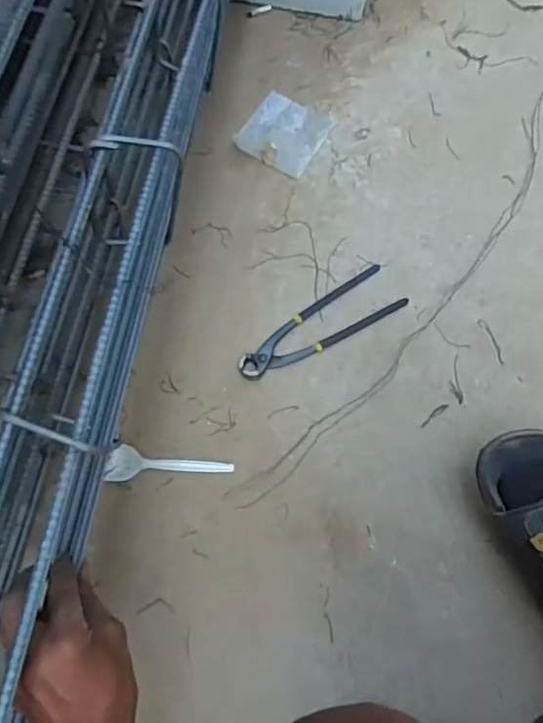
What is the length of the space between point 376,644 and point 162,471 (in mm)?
279

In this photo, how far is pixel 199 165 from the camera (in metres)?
0.74

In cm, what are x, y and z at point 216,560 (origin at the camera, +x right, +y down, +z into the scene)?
(-5.7, 20.7, 57.9)

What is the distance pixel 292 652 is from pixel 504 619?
0.21 m

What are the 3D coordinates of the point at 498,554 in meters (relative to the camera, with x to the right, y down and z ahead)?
(0.231, 0.196, 0.568)

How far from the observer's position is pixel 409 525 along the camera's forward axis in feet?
1.92

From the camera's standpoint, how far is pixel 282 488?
23.62 inches

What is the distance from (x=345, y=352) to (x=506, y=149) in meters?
0.36

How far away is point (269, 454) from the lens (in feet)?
2.01

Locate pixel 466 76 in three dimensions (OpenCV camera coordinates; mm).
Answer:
(277, -405, 792)

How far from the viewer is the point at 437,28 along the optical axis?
83.0cm

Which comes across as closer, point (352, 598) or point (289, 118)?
point (352, 598)

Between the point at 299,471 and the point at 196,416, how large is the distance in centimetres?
13.1

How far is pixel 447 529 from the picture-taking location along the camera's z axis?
581mm

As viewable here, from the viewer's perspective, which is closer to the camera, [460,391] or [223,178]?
[460,391]

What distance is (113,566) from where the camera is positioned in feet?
1.90

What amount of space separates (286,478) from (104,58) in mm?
467

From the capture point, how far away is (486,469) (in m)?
0.53

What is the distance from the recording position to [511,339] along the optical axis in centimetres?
65.1

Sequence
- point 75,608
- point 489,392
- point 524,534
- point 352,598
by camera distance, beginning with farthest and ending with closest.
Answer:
point 489,392 → point 352,598 → point 524,534 → point 75,608

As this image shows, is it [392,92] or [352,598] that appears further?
[392,92]

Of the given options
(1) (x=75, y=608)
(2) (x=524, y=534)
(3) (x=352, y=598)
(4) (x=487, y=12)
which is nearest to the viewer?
(1) (x=75, y=608)

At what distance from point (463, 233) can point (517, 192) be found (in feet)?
0.31
